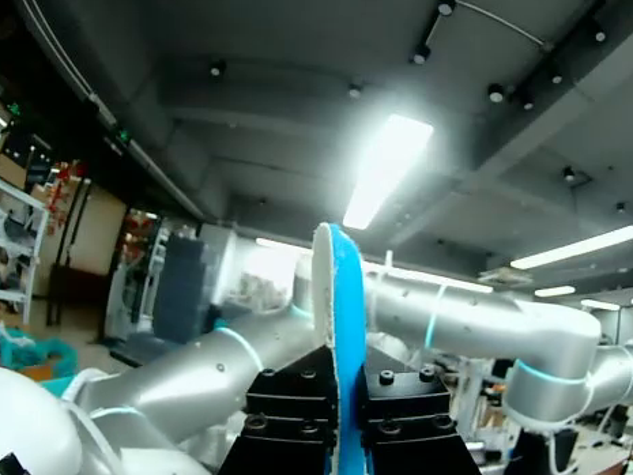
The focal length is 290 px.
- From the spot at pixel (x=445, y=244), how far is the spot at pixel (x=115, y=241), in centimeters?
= 522.7
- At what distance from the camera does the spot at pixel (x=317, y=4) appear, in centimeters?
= 141.3
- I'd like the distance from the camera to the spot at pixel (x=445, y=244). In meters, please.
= 4.319
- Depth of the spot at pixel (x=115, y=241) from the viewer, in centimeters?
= 363.0
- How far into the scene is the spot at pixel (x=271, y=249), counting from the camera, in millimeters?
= 4594
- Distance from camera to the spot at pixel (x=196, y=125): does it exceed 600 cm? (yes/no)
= no
